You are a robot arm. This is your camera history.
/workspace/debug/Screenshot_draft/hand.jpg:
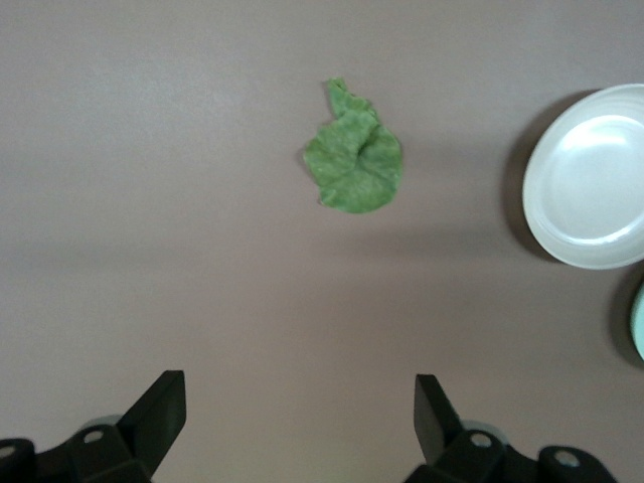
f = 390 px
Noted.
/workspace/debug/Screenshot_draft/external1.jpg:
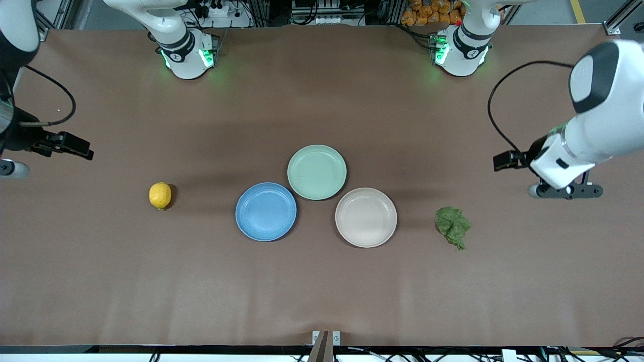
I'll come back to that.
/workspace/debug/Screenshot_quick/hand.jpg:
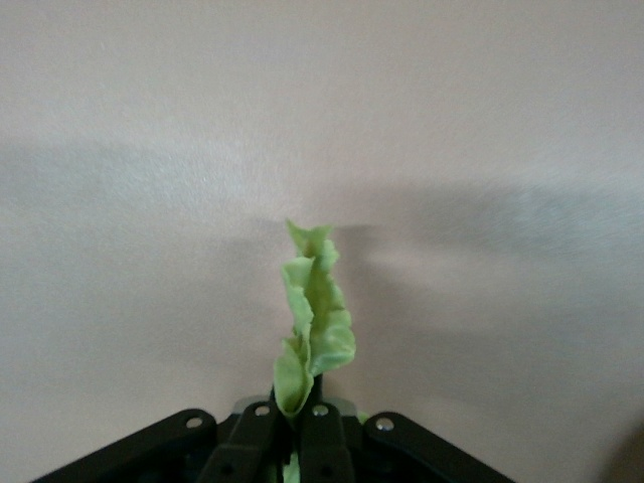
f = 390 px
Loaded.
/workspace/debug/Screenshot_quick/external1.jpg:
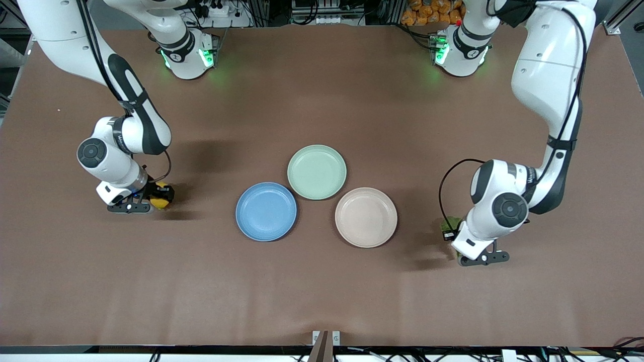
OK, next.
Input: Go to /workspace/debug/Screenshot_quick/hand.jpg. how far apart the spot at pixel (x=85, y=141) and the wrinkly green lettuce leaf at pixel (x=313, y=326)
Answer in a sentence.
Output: The distance of the spot at pixel (x=85, y=141) from the wrinkly green lettuce leaf at pixel (x=313, y=326) is about 6.3 inches.
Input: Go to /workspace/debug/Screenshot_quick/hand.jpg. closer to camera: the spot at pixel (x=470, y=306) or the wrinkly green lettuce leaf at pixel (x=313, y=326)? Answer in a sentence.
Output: Comparing how far the spot at pixel (x=470, y=306) and the wrinkly green lettuce leaf at pixel (x=313, y=326) are from the camera, the nearer is the wrinkly green lettuce leaf at pixel (x=313, y=326).
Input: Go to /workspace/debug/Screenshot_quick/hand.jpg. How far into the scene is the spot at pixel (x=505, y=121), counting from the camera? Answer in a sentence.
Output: Relative to the camera, the spot at pixel (x=505, y=121) sits at a depth of 7.4 inches.
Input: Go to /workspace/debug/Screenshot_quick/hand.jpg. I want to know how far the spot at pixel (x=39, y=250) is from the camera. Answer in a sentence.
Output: The distance between the lens and the spot at pixel (x=39, y=250) is 8.3 inches.
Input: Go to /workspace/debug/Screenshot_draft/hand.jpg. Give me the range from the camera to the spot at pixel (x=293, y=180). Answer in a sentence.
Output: Seen from the camera, the spot at pixel (x=293, y=180) lies at a depth of 17.2 inches.
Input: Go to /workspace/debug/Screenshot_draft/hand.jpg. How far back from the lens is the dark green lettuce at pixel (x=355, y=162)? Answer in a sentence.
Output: The photo places the dark green lettuce at pixel (x=355, y=162) at a depth of 16.4 inches.
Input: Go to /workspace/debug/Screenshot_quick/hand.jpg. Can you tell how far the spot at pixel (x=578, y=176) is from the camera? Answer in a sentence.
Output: The depth at the spot at pixel (x=578, y=176) is 7.4 inches.
